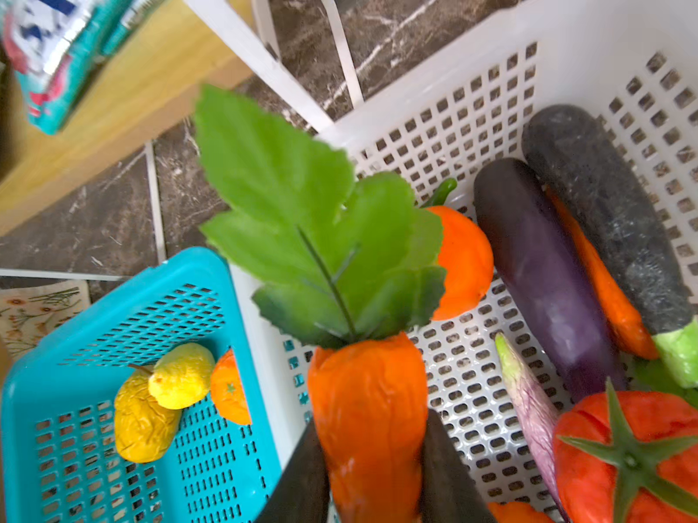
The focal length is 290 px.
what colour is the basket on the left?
it's a bright turquoise blue.
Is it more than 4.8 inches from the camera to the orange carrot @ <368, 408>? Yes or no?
No
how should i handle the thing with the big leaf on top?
hold it gently by its solid body rather than the leaf, which could bend or come off.
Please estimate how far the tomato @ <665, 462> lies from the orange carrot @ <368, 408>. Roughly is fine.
Estimated: 5 inches.
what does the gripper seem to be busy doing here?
it looks like it's moving toy produce into or out of the plastic baskets.
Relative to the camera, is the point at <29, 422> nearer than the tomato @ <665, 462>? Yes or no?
No
